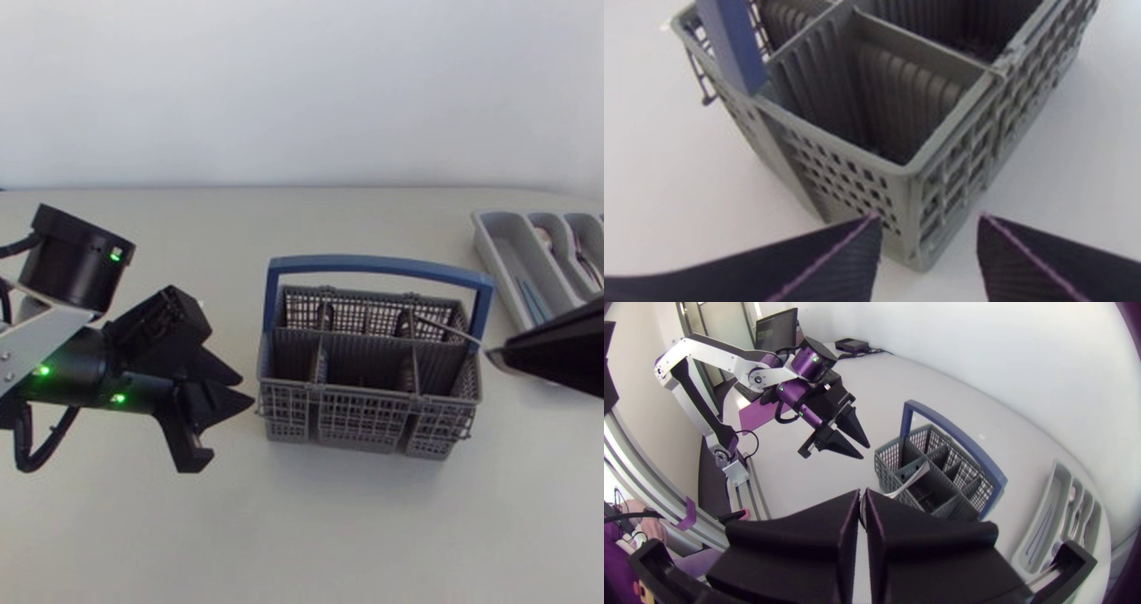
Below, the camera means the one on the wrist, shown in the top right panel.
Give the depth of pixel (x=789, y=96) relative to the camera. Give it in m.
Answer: 0.179 m.
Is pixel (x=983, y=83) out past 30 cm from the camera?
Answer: Nope.
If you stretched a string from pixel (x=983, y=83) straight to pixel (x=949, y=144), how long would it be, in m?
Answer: 0.026 m.
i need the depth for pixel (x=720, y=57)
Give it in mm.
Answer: 137 mm.
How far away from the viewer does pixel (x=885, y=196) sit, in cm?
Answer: 15.0 cm.
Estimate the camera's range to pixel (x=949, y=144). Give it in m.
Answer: 0.138 m.
